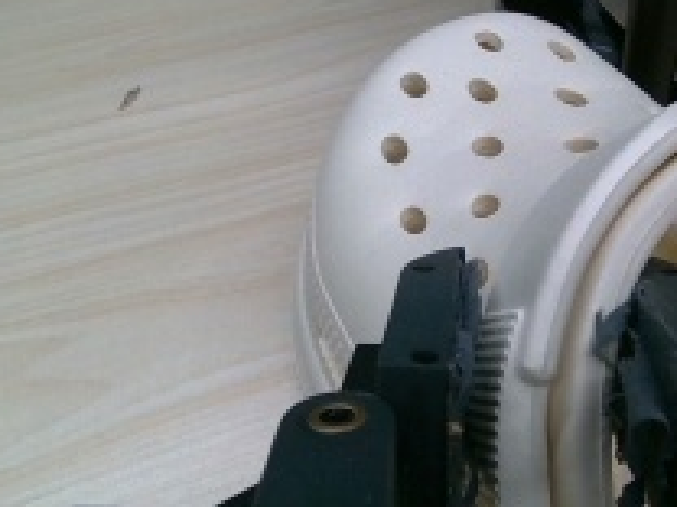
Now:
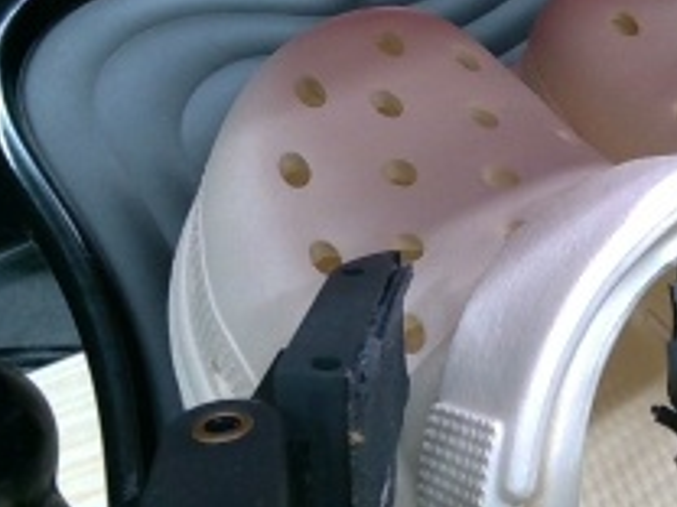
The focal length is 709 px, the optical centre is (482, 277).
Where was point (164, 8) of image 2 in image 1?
out of view
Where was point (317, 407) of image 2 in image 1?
on the gripper
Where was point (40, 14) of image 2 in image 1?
out of view
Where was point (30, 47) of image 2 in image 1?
out of view
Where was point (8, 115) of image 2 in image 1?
out of view
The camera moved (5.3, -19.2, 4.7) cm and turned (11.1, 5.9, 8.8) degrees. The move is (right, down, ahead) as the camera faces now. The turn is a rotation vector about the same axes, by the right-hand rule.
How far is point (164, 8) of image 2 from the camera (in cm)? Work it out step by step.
Same point in image 1: out of view, so can't triangulate
Depth ≈ 24.4 cm
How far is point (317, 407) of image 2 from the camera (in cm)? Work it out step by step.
Same point in image 1: it moves with the camera, so can't triangulate
Depth ≈ 7.2 cm
